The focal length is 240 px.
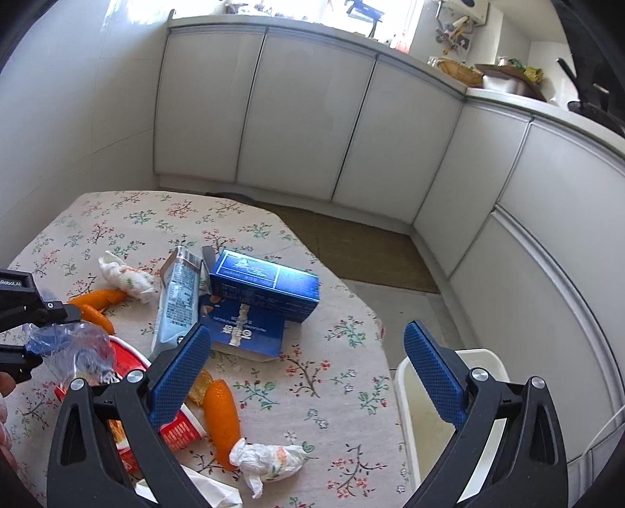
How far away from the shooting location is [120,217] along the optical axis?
0.302 metres

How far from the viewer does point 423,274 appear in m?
0.883

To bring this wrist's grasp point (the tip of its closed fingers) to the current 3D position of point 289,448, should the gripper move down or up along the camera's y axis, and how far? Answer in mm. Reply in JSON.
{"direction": "down", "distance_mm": 107}

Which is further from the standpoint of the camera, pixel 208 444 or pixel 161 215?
pixel 161 215

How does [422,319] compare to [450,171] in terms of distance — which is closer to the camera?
[422,319]

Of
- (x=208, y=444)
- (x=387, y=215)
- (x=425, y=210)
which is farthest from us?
(x=387, y=215)

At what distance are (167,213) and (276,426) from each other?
0.346m

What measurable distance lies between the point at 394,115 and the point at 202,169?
0.779 m

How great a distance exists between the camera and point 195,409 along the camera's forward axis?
160 mm

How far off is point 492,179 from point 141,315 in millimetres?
886

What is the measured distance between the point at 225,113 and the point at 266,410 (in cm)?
90.5

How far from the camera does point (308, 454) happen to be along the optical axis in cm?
15.4

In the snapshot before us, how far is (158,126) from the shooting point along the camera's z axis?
0.729 m

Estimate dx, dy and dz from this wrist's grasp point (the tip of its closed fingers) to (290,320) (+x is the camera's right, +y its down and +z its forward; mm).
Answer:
(-21, 32, 134)

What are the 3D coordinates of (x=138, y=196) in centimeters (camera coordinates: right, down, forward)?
(-31.3, -11.5, 35.7)

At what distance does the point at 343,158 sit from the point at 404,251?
18.42 inches

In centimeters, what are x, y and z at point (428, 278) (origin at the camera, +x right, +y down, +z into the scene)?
(48.0, 7.7, 87.7)

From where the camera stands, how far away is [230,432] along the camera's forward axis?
0.458 ft

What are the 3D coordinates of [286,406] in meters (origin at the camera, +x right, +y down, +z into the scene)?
(-0.019, 0.132, 0.186)

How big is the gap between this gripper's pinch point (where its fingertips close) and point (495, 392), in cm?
9.9

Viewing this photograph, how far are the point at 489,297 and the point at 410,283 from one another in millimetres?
321

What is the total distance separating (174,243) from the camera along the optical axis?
299 millimetres

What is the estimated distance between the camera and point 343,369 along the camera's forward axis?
22.8cm

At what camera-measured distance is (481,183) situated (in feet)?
2.008

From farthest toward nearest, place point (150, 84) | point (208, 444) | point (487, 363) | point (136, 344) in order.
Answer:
point (150, 84) > point (487, 363) > point (136, 344) > point (208, 444)

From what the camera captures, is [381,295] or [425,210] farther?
[425,210]

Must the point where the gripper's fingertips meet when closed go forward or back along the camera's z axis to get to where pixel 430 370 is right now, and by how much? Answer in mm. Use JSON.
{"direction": "back", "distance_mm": 52}
